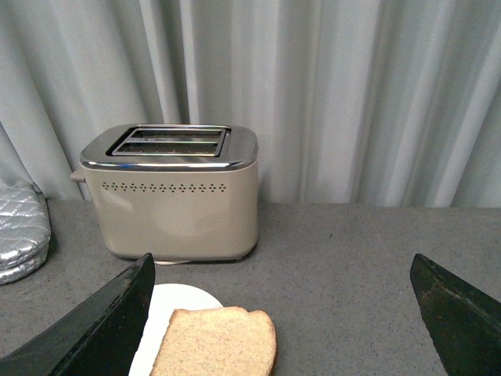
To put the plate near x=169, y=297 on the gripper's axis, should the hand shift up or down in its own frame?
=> You'd move down.
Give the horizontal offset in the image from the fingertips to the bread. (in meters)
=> 0.035 meters left, approximately.
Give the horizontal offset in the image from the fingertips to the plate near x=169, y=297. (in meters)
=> 0.122 meters left, approximately.
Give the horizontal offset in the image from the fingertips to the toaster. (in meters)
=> 0.113 meters left, approximately.
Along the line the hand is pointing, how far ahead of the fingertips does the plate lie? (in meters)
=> About 0.225 meters.
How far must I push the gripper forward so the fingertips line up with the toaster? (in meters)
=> 0.288 meters ahead.
